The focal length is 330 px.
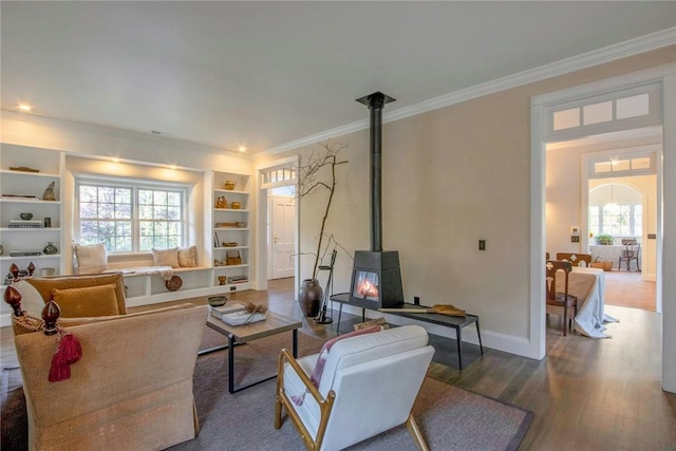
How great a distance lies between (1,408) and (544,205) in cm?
460

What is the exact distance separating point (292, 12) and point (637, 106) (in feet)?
9.41

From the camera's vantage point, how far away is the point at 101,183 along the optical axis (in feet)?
17.6

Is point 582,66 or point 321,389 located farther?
point 582,66

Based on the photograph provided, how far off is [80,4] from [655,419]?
4.66 m

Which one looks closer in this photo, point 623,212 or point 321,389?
point 321,389

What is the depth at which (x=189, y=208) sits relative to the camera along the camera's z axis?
248 inches

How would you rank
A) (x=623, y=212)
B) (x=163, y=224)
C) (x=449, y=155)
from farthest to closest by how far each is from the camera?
(x=623, y=212)
(x=163, y=224)
(x=449, y=155)

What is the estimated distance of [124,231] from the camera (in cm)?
558

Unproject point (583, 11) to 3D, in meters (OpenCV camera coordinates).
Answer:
(1.68, -1.46, 2.23)

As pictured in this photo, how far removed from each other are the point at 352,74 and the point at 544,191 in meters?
2.19

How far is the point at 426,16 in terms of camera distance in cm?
230

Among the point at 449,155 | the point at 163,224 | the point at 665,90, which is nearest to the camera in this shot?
the point at 665,90

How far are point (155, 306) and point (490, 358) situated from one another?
489cm

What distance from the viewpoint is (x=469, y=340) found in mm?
3564

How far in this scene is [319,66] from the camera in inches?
119

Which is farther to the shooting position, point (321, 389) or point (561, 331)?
point (561, 331)

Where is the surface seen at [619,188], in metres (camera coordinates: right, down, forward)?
(8.90, -1.17, 10.34)

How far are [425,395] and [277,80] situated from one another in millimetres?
3150

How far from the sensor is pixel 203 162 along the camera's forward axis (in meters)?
5.98

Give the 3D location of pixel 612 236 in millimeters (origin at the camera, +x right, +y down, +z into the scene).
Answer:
(8711, 336, 10391)

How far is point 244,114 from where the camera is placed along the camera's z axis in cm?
433

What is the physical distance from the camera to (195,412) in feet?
6.73
